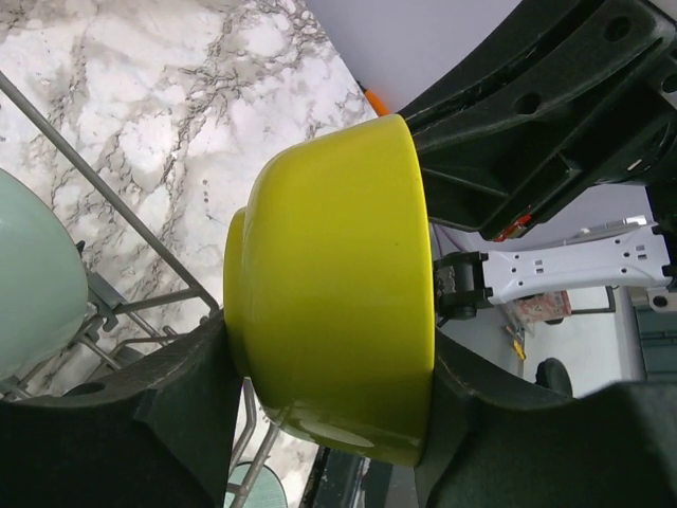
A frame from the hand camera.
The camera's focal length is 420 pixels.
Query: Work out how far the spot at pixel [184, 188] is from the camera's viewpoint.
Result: 0.391 m
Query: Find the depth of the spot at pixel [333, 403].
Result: 0.099 m
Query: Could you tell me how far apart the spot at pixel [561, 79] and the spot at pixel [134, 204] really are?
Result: 0.327 m
